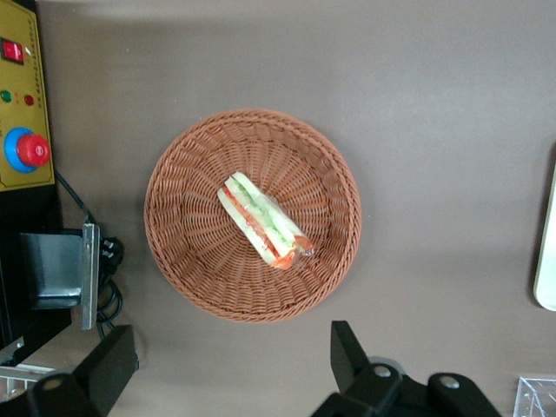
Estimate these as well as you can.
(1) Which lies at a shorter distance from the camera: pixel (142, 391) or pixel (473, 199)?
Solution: The closer one is pixel (473, 199).
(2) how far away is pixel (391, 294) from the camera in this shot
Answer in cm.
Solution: Looks like 51.7 cm.
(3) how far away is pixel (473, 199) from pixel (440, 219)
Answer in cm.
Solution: Roughly 5.4 cm in a straight line.
